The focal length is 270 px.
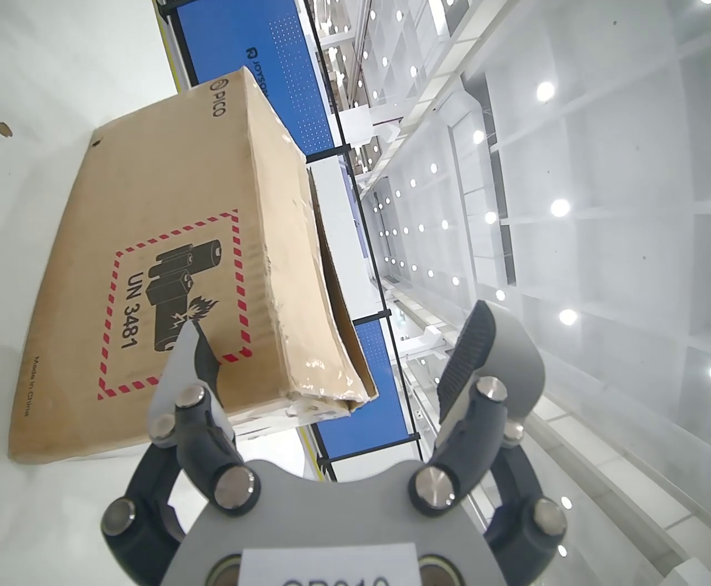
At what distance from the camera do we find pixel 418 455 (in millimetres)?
3002

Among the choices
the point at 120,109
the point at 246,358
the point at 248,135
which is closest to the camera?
the point at 246,358

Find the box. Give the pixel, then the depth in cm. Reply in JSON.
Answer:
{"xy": [178, 265], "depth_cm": 17.6}

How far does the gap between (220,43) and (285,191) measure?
2.82 m

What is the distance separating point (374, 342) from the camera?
2.69m

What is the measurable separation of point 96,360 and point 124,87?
358mm

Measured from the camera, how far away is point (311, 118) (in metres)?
2.17

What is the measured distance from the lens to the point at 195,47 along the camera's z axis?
2.01 metres

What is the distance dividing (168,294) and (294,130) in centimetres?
248.0

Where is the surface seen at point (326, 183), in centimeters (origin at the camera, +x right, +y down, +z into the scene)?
(-18.2, -97.9, 231.7)

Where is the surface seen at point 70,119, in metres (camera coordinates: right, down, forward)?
(-0.253, -0.165, 0.221)

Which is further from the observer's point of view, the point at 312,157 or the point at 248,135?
the point at 312,157

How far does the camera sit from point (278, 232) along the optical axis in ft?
0.66

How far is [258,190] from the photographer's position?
0.627 ft

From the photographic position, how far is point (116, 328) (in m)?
0.17

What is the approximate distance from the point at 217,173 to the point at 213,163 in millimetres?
11

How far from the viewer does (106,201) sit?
8.04 inches

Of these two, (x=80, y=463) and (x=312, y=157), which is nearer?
(x=80, y=463)
